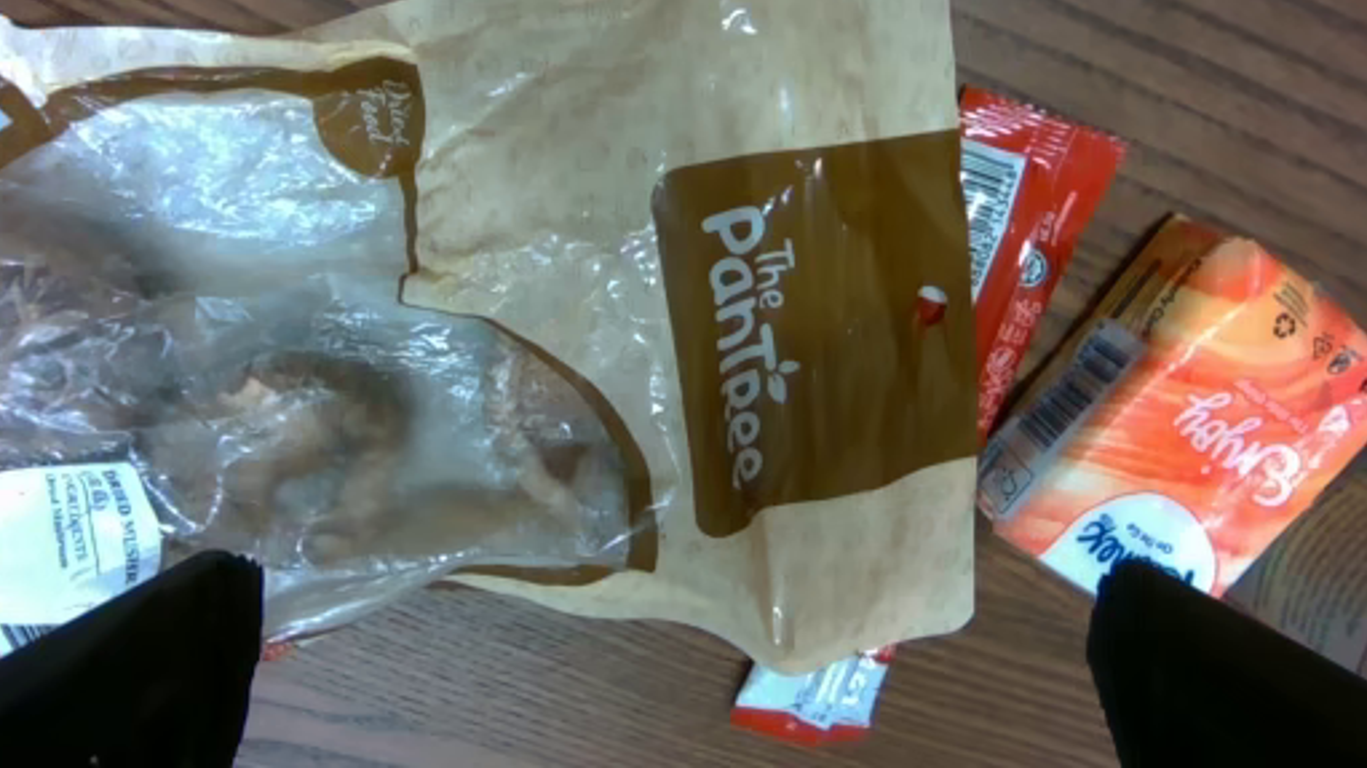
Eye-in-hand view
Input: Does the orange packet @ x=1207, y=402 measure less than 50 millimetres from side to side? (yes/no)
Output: no
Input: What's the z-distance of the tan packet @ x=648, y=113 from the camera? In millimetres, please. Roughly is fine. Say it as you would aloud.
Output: one hundred fifty millimetres
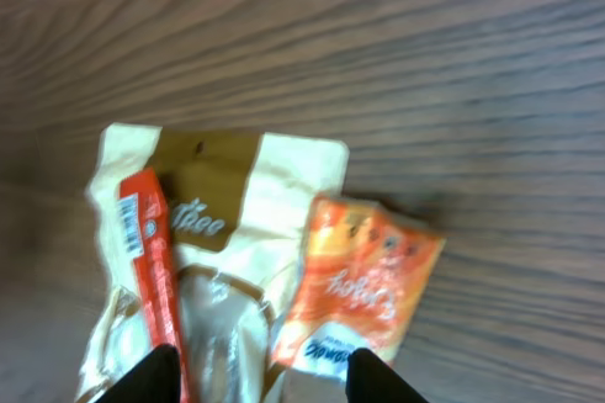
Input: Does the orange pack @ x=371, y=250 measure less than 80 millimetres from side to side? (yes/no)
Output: yes
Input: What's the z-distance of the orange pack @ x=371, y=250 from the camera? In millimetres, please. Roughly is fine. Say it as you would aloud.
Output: one hundred fifty-four millimetres
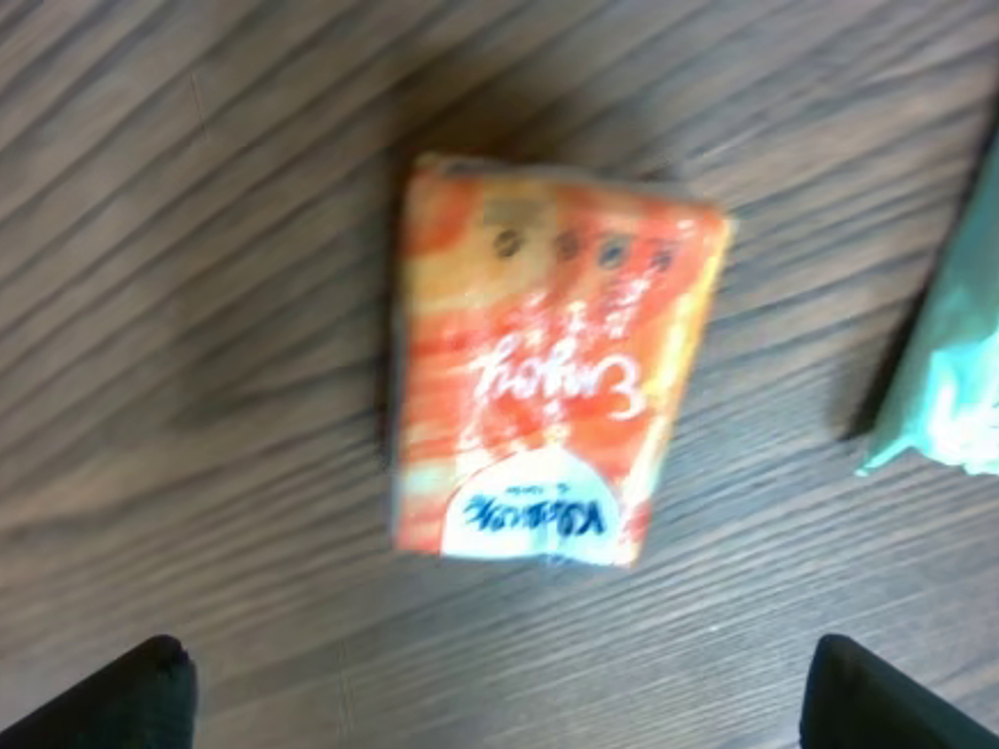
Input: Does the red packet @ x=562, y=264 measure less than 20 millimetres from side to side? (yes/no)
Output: no
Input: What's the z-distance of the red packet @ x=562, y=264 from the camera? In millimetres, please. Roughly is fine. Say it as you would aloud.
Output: one hundred twenty-two millimetres
